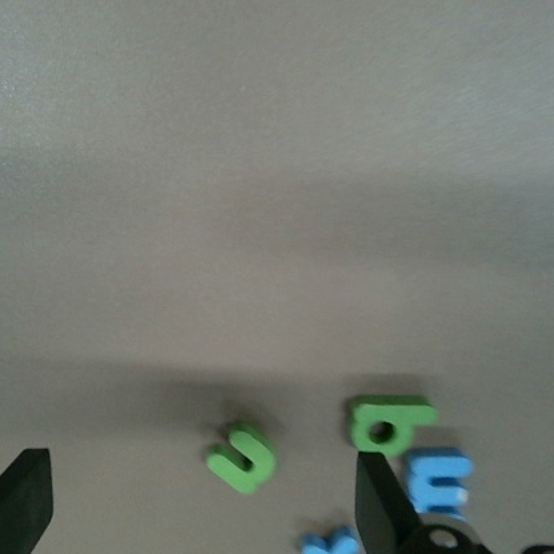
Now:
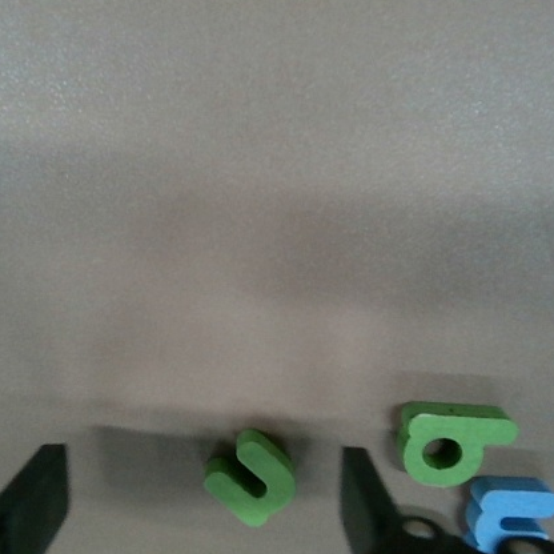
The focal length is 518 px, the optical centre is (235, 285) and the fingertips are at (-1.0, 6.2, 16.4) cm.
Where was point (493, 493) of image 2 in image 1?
[422, 460]
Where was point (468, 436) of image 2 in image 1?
[400, 419]
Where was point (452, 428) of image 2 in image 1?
[388, 414]
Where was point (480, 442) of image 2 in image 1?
[409, 423]
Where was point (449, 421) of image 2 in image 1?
[385, 409]
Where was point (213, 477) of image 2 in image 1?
[212, 457]
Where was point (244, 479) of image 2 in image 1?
[236, 458]
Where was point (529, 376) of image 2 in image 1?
[444, 372]
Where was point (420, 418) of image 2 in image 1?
[364, 408]
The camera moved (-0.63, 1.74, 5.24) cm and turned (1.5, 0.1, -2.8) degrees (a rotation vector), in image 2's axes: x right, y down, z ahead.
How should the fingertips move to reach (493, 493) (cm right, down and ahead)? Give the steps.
In image 1: (422, 460)
Lens distortion: small
Corrected for the turn = (422, 460) rotated by (-1.5, -0.1, 2.8) degrees = (414, 484)
Shift in x = 414 - 493 = -79 px
Pixels from centre = 414 - 235 = 179 px
Depth = (focal length * move right - pixels from centre * move ahead) / shift = (518 * (-0.63) - 179 * 5.24) / (-79) = (-326.34 - 937.96) / (-79) = -1264.3 / (-79) = 16.0 cm
Right of the camera = (x - centre x) * depth / focal length = (493 - 235) * 16.0 / 518 = 8.0 cm
Down from the camera = (y - centre y) * depth / focal length = (493 - 285) * 16.0 / 518 = 6.4 cm
From the fingertips = (right, down, depth) - fingertips = (8.0, 6.4, 16.0) - (-1.0, 6.2, 16.4) = (9.0, 0.2, -0.4) cm
If I closed now, would that point be between the fingertips? no
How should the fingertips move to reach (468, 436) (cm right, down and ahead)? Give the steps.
In image 1: (400, 419)
Lens distortion: small
Corrected for the turn = (400, 419) rotated by (-1.5, -0.1, 2.8) degrees = (393, 441)
Shift in x = 393 - 468 = -75 px
Pixels from centre = 393 - 235 = 158 px
Depth = (focal length * move right - pixels from centre * move ahead) / shift = (518 * (-0.63) - 158 * 5.24) / (-75) = (-326.34 - 827.92) / (-75) = -1154.26 / (-75) = 15.4 cm
Right of the camera = (x - centre x) * depth / focal length = (468 - 235) * 15.4 / 518 = 6.9 cm
Down from the camera = (y - centre y) * depth / focal length = (436 - 285) * 15.4 / 518 = 4.5 cm
From the fingertips = (right, down, depth) - fingertips = (6.9, 4.5, 15.4) - (-1.0, 6.2, 16.4) = (7.9, -1.7, -1.0) cm
If I closed now, would that point be between the fingertips? no
